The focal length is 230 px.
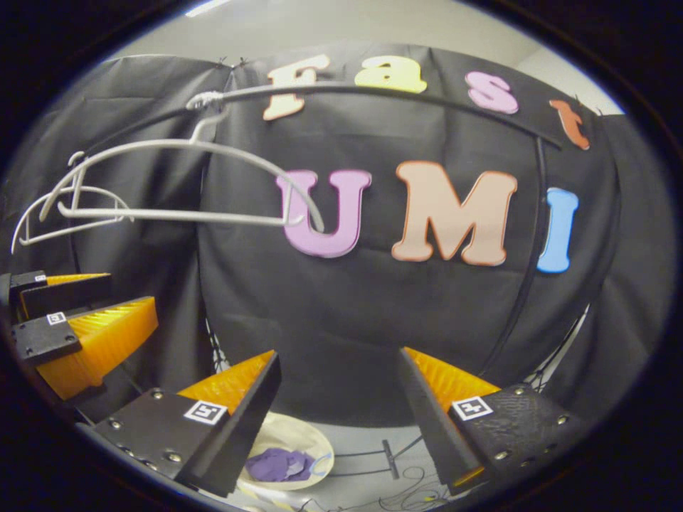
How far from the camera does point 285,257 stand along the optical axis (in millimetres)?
693

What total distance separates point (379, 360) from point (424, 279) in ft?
1.091

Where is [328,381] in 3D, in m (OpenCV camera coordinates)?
(-0.046, 0.511, 0.699)

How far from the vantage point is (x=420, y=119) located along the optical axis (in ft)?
1.708

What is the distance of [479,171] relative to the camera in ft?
1.624

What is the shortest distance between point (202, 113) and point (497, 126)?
3.525 ft

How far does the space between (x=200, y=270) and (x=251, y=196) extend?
0.365 meters

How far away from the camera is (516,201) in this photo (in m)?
0.483

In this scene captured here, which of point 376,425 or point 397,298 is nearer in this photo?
point 397,298

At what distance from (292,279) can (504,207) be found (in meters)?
0.667

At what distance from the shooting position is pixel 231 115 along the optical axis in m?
0.663

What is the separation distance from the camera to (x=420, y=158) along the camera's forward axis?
53.4 centimetres

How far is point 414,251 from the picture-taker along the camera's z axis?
57.5 centimetres

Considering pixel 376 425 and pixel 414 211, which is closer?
pixel 414 211

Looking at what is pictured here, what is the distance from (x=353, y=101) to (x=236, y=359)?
3.643 feet

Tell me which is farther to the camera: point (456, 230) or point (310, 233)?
point (310, 233)

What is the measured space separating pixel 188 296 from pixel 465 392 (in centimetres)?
84.9

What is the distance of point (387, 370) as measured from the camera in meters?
0.653

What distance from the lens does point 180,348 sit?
608mm

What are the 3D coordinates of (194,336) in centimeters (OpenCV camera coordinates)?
(-53.1, 32.8, 64.5)

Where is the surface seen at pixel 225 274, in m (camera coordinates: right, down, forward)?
(-0.407, 0.073, 0.718)
